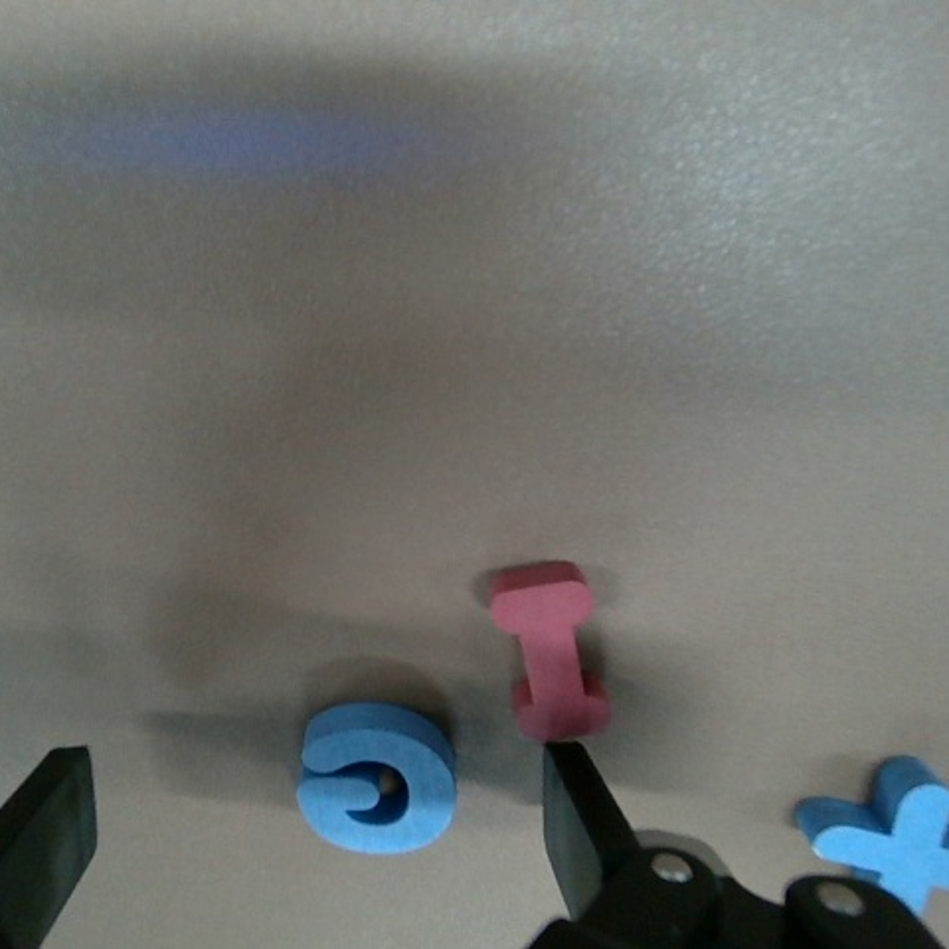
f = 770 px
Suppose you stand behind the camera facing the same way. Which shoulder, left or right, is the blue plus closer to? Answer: right
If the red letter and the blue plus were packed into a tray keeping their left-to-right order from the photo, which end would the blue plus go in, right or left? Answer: right
